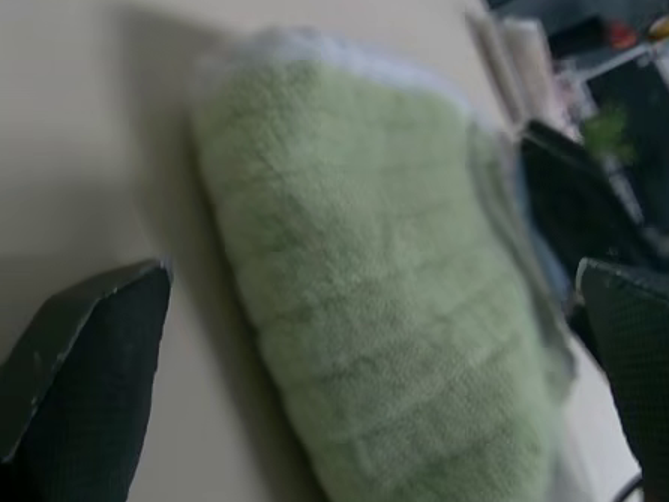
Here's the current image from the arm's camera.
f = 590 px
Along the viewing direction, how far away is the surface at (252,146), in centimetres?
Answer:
Around 11.2 centimetres
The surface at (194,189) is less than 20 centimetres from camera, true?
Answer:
Yes
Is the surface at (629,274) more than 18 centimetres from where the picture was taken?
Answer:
No
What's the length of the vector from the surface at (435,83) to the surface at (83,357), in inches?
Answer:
Around 6.1 inches
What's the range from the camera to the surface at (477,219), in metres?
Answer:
Around 0.188 metres
